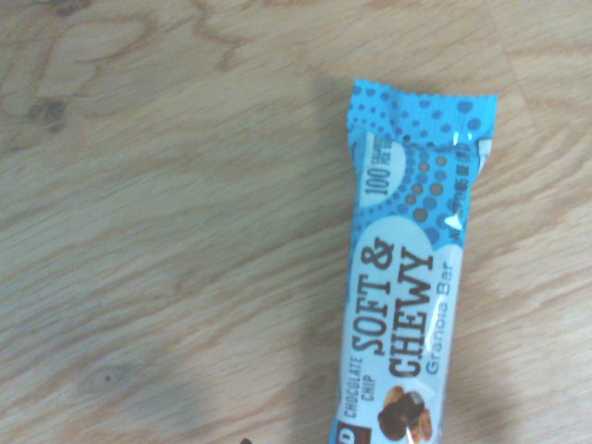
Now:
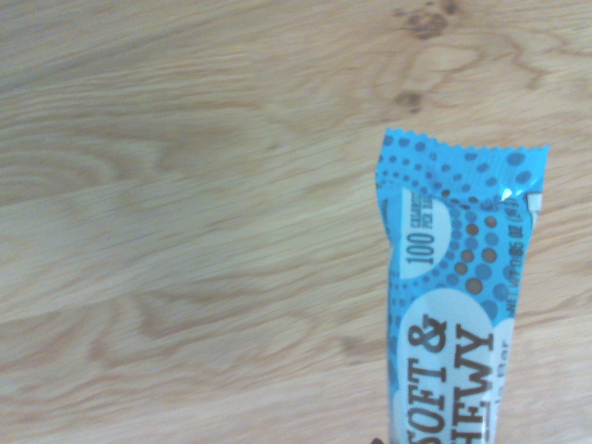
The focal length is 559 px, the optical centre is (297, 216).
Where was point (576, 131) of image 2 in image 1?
[293, 127]
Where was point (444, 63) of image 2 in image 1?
[94, 48]
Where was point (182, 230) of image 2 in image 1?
out of view
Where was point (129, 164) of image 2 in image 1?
out of view
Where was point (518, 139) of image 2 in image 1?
[210, 149]
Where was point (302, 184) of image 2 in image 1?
out of view
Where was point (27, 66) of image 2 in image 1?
out of view
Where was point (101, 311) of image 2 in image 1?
out of view
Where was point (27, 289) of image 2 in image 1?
out of view
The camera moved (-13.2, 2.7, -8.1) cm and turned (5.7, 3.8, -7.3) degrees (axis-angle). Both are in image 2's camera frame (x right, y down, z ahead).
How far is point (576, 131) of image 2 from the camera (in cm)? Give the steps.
In image 1: (293, 127)
Lens distortion: small
Without the rotation = (293, 127) rotated by (-5.7, -3.8, 7.3) degrees = (264, 181)
Parallax in x = 264 - 576 = -312 px
Pixels from centre = 264 - 297 = -33 px
Depth = (focal length * move right - pixels from centre * move ahead) / parallax = (559 * (-13.2) - (-33) * (-8.1)) / (-312) = (-7378.8 - 267.3) / (-312) = -7646.1 / (-312) = 24.5 cm
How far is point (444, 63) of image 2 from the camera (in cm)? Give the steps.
In image 1: (94, 48)
Lens distortion: small
Without the rotation = (94, 48) rotated by (-5.7, -3.8, 7.3) degrees = (77, 77)
Parallax in x = 77 - 444 = -367 px
Pixels from centre = 77 - 297 = -220 px
Depth = (focal length * move right - pixels from centre * move ahead) / parallax = (559 * (-13.2) - (-220) * (-8.1)) / (-367) = (-7378.8 - 1782) / (-367) = -9160.8 / (-367) = 25.0 cm
